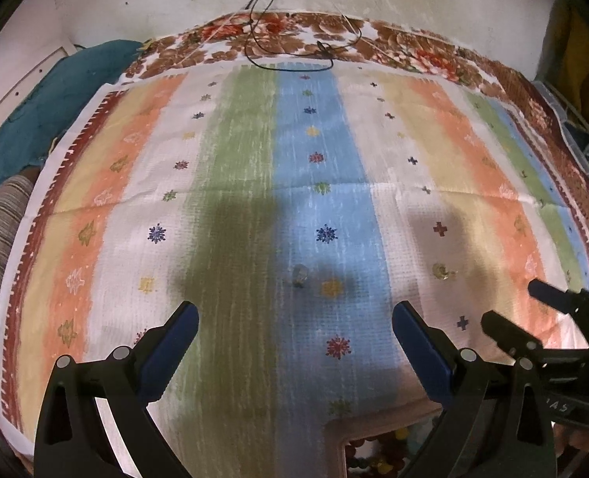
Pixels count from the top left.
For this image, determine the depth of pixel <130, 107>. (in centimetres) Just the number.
38.4
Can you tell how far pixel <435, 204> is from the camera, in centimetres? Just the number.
27.1
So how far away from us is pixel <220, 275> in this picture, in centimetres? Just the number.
22.5
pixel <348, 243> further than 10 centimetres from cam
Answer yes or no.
yes
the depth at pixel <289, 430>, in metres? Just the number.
0.157
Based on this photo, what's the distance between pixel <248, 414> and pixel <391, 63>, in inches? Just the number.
30.4
